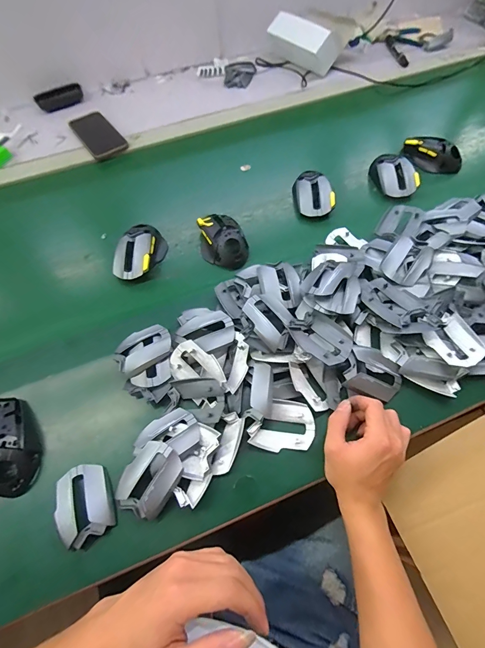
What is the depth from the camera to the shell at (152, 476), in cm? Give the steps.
Edges: (162, 442), (122, 509)
Physical size parallel to the image plane ≈ 9.0 cm
Apparent size = √((162 − 122)² + (509 − 442)²) = 78 px
Focal length ≈ 330 px
Depth = focal length × physical size ÷ apparent size = 330 × 9.0 ÷ 78 = 38.1 cm
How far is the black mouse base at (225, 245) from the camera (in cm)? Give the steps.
Edges: (224, 214), (224, 268)
Physical size parallel to the image plane ≈ 9.2 cm
Apparent size = 268 − 214 = 54 px
Depth = focal length × physical size ÷ apparent size = 330 × 9.2 ÷ 54 = 56.2 cm
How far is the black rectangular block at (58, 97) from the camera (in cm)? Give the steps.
Edges: (37, 105), (82, 91)
Physical size parallel to the image plane ≈ 11.3 cm
Apparent size = √((82 − 37)² + (105 − 91)²) = 47 px
Depth = focal length × physical size ÷ apparent size = 330 × 11.3 ÷ 47 = 79.3 cm
